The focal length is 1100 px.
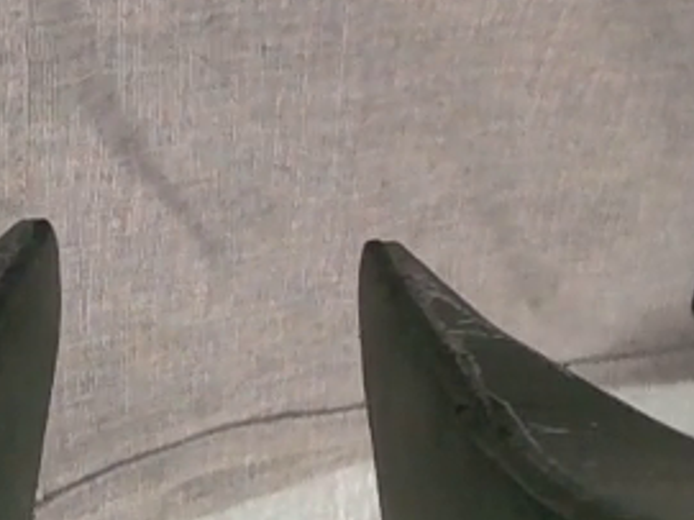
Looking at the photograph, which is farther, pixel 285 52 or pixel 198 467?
pixel 198 467

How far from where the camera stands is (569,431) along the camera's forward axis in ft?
0.28

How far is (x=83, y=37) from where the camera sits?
7.79 inches

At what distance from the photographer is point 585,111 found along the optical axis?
0.30m

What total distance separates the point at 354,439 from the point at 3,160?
13.7 cm

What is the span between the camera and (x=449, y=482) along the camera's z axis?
0.316 ft

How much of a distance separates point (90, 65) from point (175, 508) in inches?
4.62

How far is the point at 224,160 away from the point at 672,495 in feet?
0.57

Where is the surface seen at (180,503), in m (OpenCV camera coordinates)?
(-0.041, 0.058, 0.270)

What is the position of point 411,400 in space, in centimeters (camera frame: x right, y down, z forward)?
(0.6, 1.4, 11.3)

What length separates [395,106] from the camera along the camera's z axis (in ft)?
0.84

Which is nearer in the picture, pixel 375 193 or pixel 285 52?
pixel 285 52

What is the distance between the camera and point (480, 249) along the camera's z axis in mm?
296

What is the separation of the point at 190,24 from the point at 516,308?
0.466ft

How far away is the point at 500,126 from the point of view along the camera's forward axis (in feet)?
0.92

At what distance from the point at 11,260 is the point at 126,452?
0.439 feet

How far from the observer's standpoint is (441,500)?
100mm

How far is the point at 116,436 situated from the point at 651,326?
0.609 ft

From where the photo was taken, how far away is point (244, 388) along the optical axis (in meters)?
0.27

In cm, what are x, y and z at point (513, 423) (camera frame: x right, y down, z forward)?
(1.2, 1.2, 8.8)
